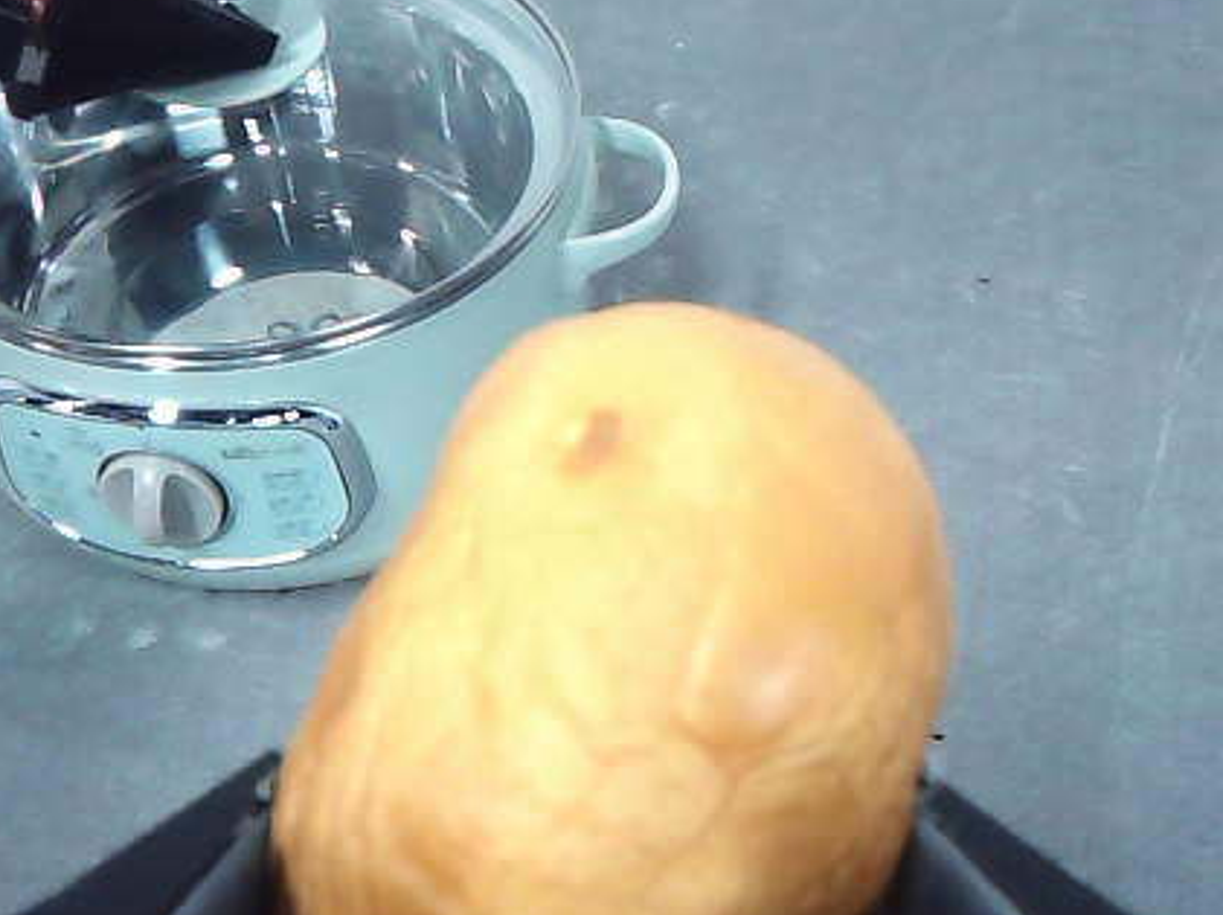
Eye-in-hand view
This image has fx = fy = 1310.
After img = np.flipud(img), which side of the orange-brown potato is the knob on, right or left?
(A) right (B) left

(B)

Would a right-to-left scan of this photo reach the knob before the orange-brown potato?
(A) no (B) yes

(A)

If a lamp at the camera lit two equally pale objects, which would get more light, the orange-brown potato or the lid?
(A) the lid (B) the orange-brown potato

(B)

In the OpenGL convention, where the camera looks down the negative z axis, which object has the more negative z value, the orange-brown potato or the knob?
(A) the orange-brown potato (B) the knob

(B)

